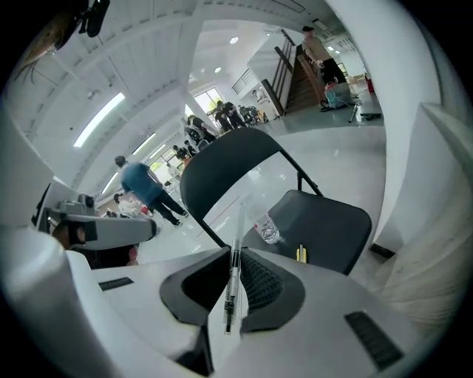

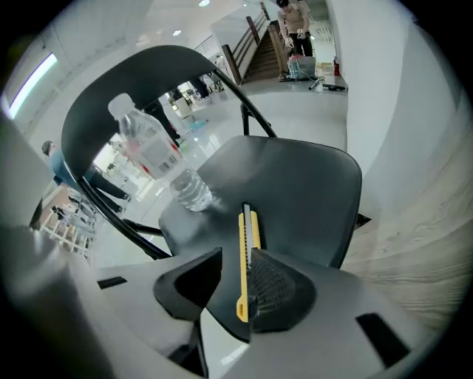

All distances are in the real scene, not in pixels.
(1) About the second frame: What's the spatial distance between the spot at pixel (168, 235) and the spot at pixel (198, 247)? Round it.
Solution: approximately 0.1 m
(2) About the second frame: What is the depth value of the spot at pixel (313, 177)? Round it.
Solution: approximately 0.2 m
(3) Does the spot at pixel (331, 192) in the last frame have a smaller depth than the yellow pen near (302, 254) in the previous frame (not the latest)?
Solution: yes
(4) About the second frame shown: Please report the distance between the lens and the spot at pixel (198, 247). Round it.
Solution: approximately 0.2 m
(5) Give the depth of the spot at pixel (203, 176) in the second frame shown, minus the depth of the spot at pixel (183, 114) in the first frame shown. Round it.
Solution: -2.9 m
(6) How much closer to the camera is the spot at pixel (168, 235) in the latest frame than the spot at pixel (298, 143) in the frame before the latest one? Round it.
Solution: 1.4 m
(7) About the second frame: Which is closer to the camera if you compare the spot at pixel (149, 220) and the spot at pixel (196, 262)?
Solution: the spot at pixel (196, 262)
